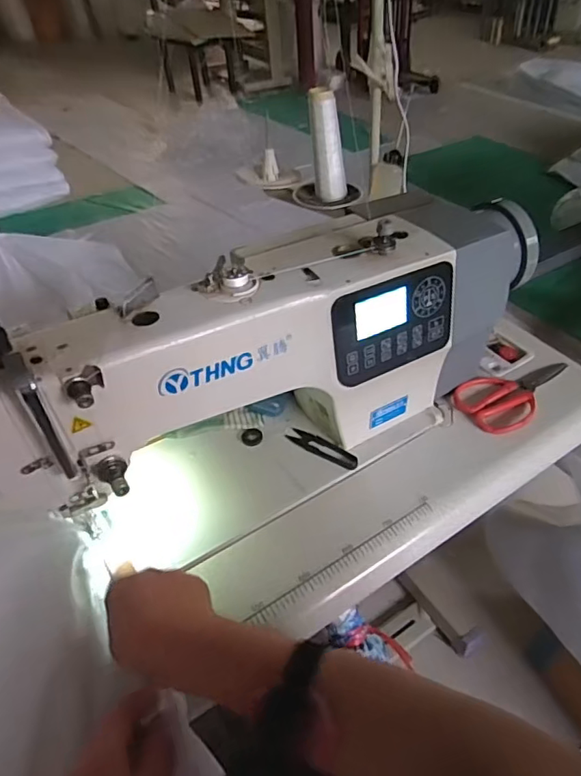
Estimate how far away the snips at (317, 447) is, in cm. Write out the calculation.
Edges: (287, 431), (358, 466)
Real size ≈ 9.4 cm
Size in the image = √((358 - 287)² + (466 - 431)²) = 79 px
Focal length ≈ 530 px
Depth = focal length × real size / size in the image = 530 × 9.4 / 79 = 63.1 cm
